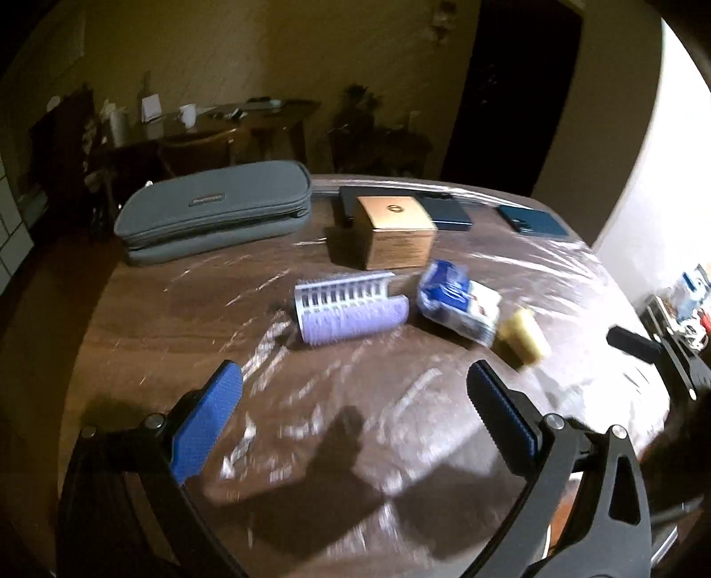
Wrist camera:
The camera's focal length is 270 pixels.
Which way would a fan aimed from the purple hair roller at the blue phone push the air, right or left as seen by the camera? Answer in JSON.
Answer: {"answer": "right"}
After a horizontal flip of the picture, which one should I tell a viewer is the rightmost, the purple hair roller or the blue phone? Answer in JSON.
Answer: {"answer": "the purple hair roller"}
